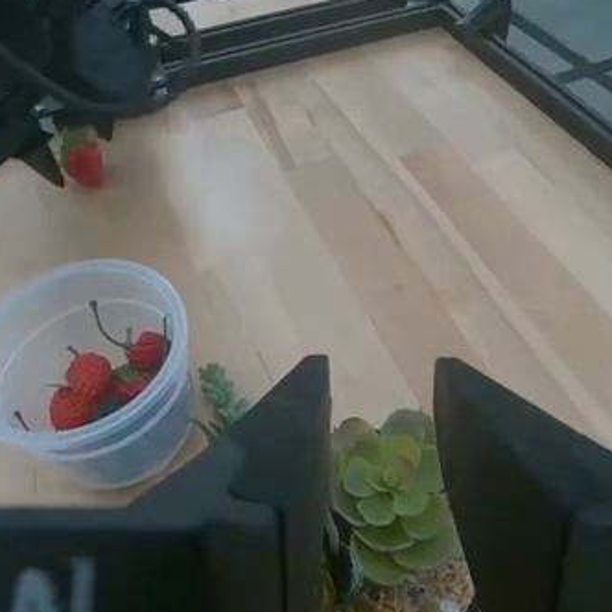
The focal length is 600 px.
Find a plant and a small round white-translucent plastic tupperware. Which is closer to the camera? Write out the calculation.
Plant: pixel (389, 498), depth ≈ 23.4 cm
Small round white-translucent plastic tupperware: pixel (109, 452), depth ≈ 26.7 cm
Depths: 23.4 < 26.7
Closer to the camera: plant
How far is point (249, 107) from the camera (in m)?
0.560
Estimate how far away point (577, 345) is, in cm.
37.0
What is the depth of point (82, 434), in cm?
26.4
